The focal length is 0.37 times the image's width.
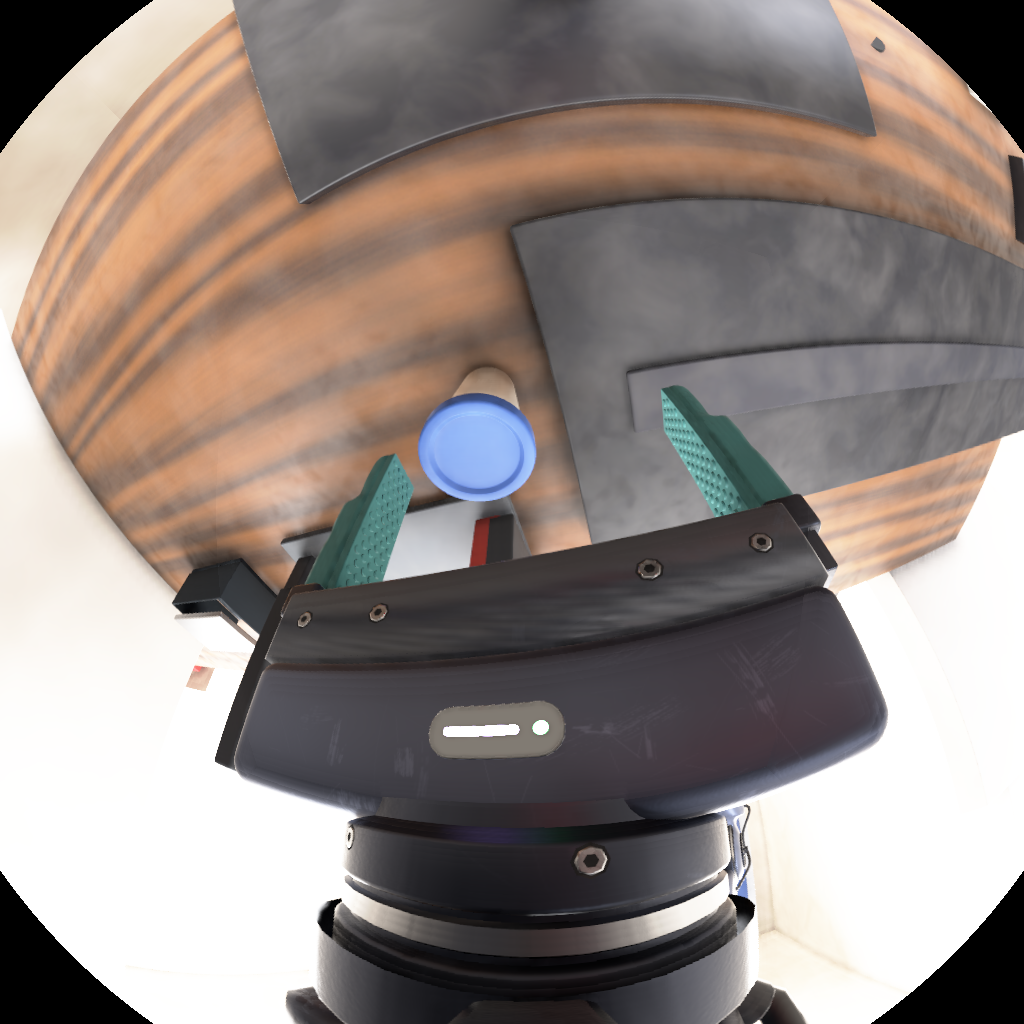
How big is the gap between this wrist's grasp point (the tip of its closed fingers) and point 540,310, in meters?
0.08

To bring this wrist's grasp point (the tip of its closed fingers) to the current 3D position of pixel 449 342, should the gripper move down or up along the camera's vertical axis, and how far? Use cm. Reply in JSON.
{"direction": "up", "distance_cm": 6.8}

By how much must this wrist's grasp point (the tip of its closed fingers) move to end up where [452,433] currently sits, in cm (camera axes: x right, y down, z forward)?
(-3.2, -0.4, 0.8)

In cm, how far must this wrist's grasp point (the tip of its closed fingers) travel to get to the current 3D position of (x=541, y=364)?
8.3

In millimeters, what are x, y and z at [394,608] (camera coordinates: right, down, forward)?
(-22, 18, 68)

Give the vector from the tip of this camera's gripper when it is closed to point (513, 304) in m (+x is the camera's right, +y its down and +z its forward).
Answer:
(-0.006, -0.084, 0.036)

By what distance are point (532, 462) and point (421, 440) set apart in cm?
4.9

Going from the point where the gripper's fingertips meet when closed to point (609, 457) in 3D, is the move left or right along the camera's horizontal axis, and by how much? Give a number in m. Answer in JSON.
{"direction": "right", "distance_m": 0.054}

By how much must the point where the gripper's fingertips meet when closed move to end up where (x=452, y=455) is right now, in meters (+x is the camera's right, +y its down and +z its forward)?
(-0.033, 0.004, 0.015)

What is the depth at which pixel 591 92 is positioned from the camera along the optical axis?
9.5cm

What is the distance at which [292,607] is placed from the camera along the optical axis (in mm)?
77

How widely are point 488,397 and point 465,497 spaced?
5.0 centimetres

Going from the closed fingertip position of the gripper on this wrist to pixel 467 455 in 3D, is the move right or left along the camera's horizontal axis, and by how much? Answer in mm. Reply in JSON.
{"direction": "left", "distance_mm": 26}

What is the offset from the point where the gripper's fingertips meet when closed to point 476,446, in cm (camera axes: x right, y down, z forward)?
(-2.2, 0.1, 1.2)

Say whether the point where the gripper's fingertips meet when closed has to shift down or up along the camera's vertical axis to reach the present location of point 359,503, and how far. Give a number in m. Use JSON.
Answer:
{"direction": "down", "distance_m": 0.026}

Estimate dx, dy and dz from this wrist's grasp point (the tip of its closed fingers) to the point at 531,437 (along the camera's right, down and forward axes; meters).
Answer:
(0.002, -0.002, 0.007)

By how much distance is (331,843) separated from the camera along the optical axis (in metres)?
2.09

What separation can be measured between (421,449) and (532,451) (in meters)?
0.05

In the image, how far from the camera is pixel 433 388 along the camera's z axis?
21.9cm

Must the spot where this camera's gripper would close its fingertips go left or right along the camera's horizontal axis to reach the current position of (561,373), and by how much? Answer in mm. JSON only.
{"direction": "right", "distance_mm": 20}
